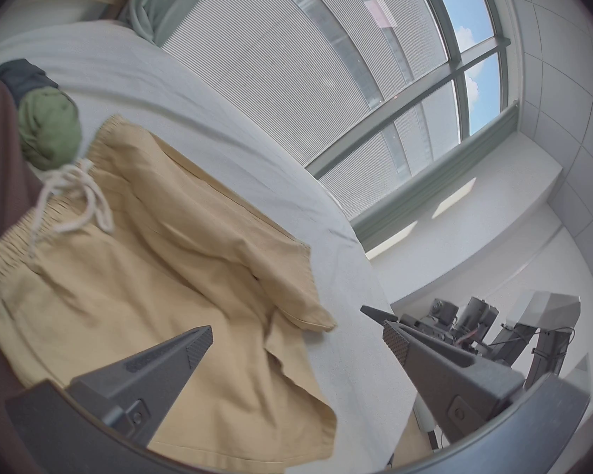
- Which is at less depth: the spot at pixel 225,175 or the spot at pixel 322,96? Answer in JSON.
- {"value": "spot at pixel 225,175"}
- Let me know the depth of the spot at pixel 279,304. Give it in m. No need to be exact. Answer in JSON.
- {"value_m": 0.25}
- The spot at pixel 285,352 is how far from the camera (m)? No need to be exact. Answer in JSON.
- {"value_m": 0.23}
